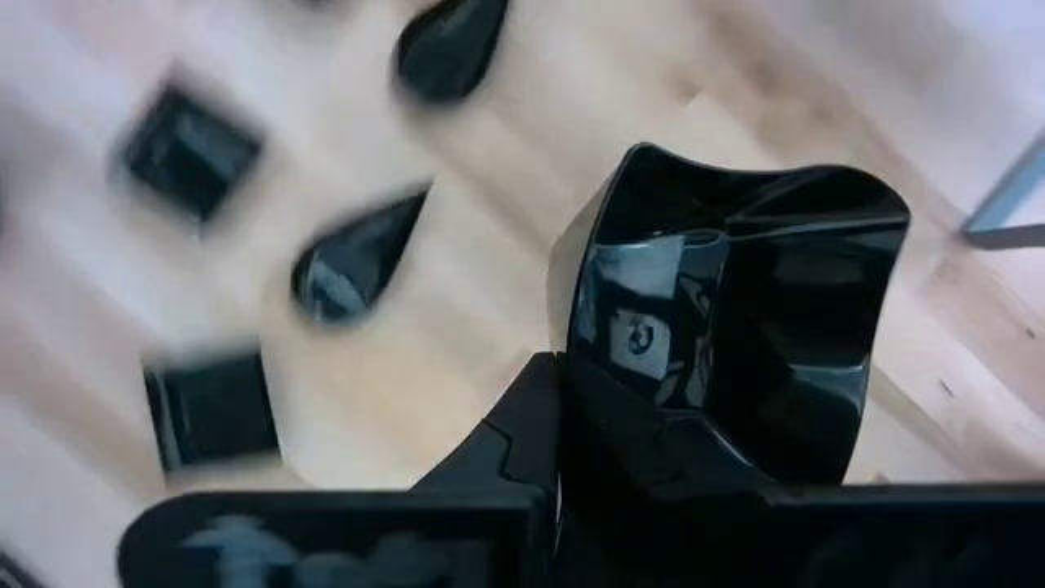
Operator: From this photo, how wide is the square near [208, 397]?
[a] 116 mm
[b] 64 mm
Robot: [b]
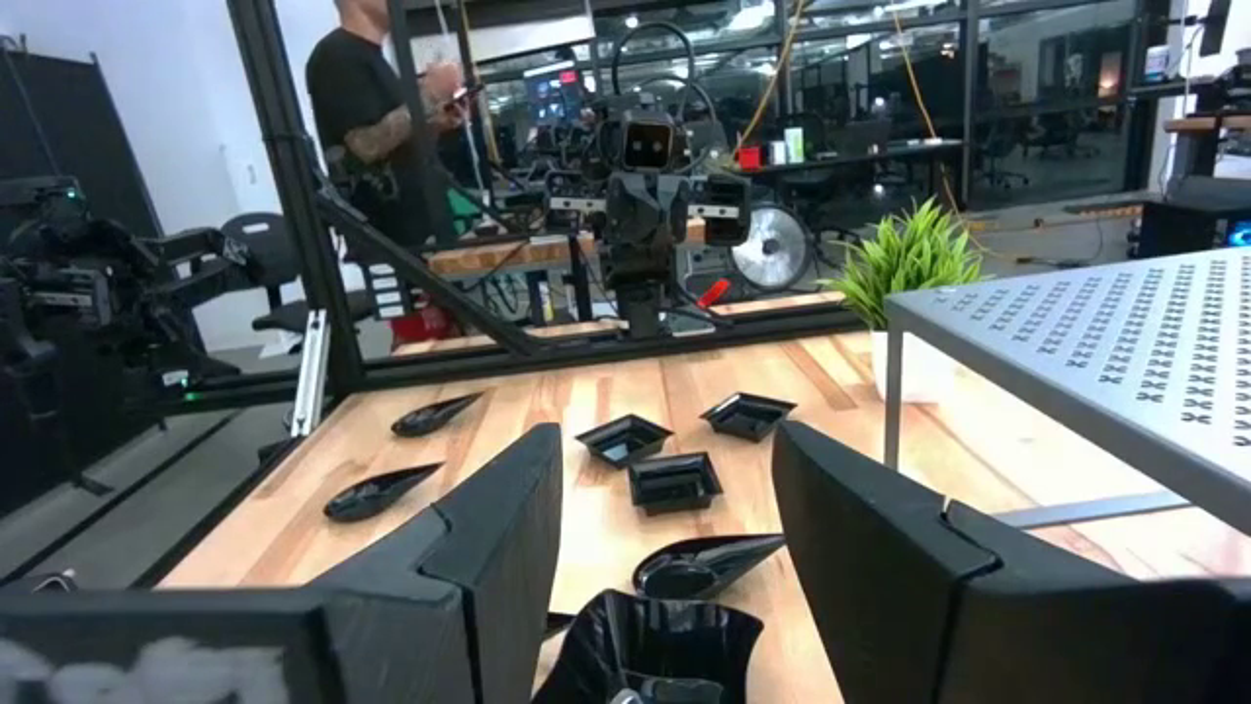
Operator: From this photo, how wide is the glossy black square plate near [675, 485]?
[a] 34 mm
[b] 19 mm
[c] 61 mm
Robot: [c]
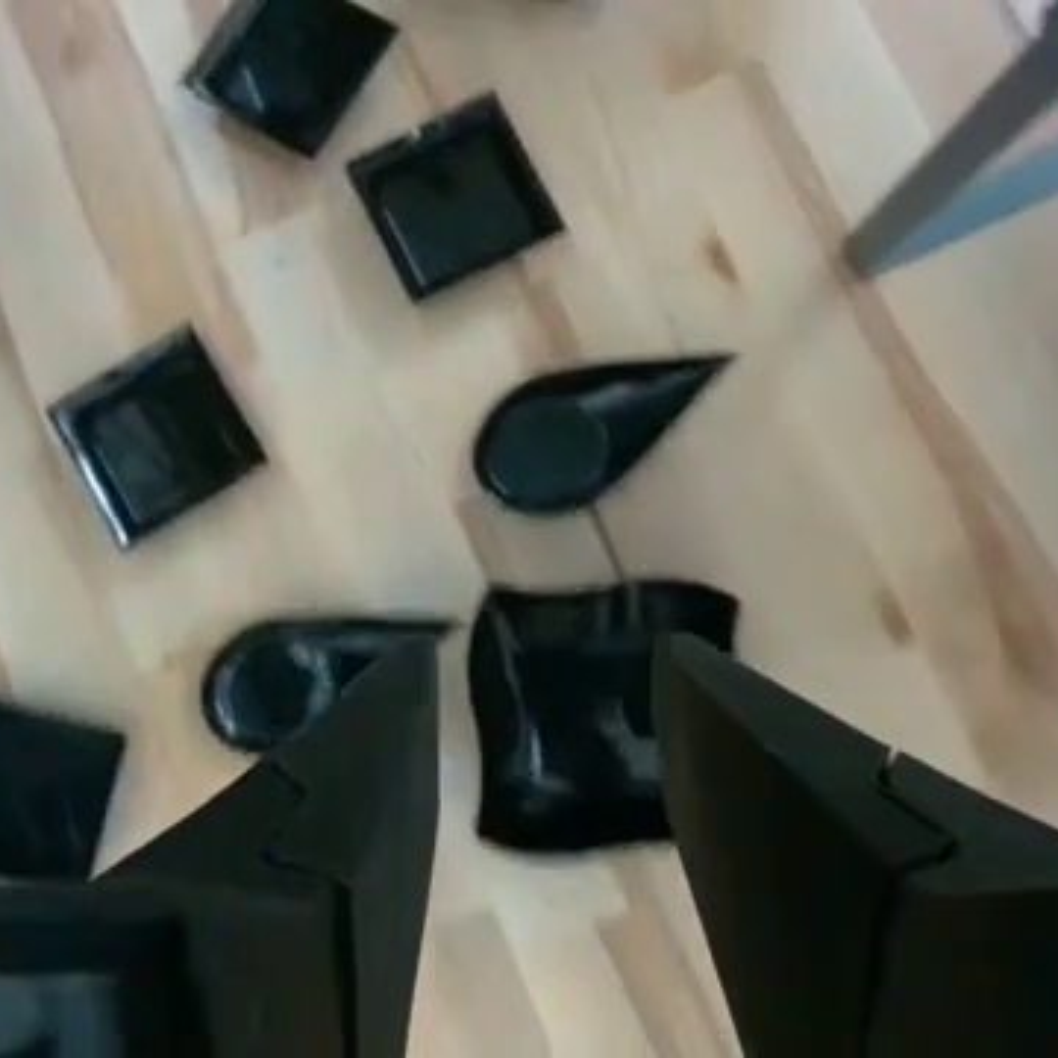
Operator: From this photo, how wide is the deep black square plate near [454, 192]?
[a] 266 mm
[b] 127 mm
[c] 61 mm
[d] 29 mm
Robot: [c]
